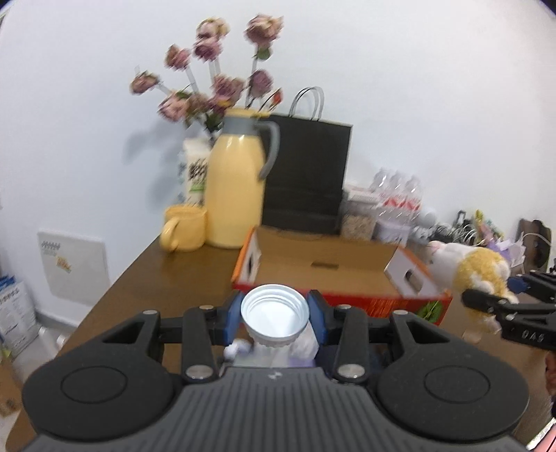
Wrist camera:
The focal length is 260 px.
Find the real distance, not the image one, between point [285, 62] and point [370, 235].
About 0.599 metres
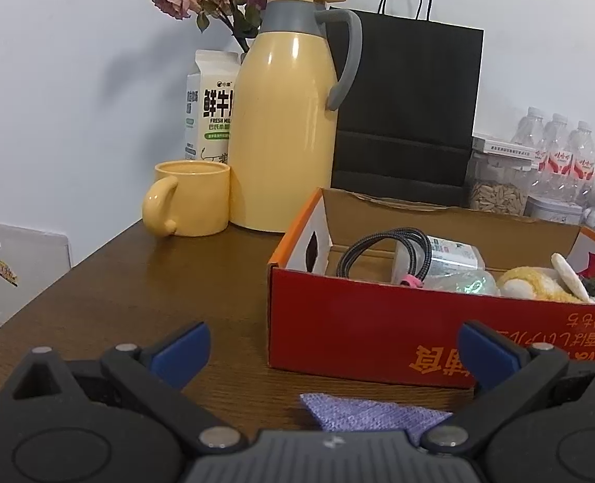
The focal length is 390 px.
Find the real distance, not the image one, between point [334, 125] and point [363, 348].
About 0.331 metres
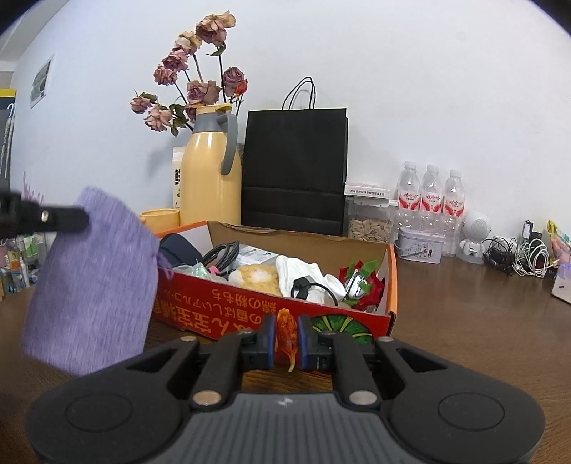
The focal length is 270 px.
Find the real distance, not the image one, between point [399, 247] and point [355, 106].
About 0.392 metres
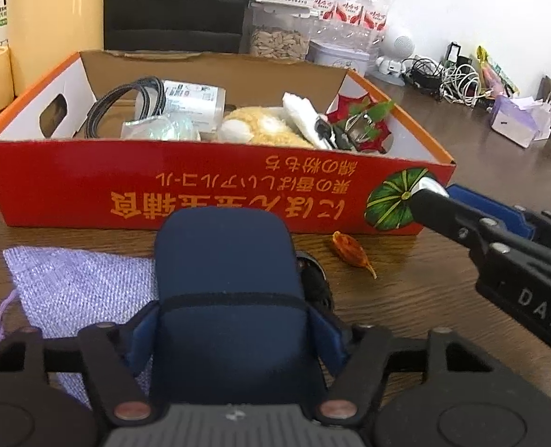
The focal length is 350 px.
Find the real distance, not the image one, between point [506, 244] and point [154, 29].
About 0.564 metres
